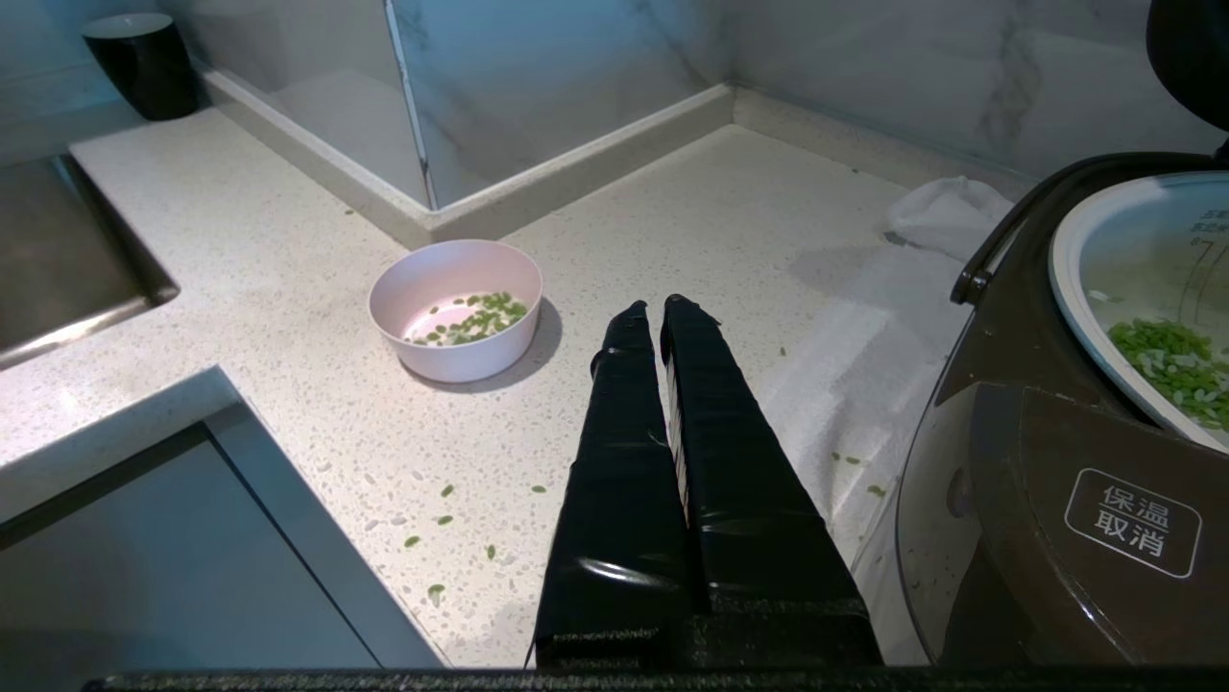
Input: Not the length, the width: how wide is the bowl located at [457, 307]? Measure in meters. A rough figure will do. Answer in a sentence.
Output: The breadth of the bowl located at [457, 307] is about 0.12m.
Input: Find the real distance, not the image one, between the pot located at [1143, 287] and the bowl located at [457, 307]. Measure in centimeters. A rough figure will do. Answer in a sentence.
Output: Measured point to point, the pot located at [1143, 287] and the bowl located at [457, 307] are 42cm apart.
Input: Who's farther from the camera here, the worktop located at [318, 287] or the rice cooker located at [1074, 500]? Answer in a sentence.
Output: In this photo, of the worktop located at [318, 287] and the rice cooker located at [1074, 500], the more distant one is the worktop.
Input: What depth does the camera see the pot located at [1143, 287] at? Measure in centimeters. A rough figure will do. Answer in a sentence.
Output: The camera is separated from the pot located at [1143, 287] by 30cm.
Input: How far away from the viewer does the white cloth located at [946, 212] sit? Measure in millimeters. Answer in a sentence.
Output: The distance between the lens and the white cloth located at [946, 212] is 508mm.
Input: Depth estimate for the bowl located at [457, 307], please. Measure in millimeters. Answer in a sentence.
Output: The bowl located at [457, 307] appears at a camera distance of 472mm.
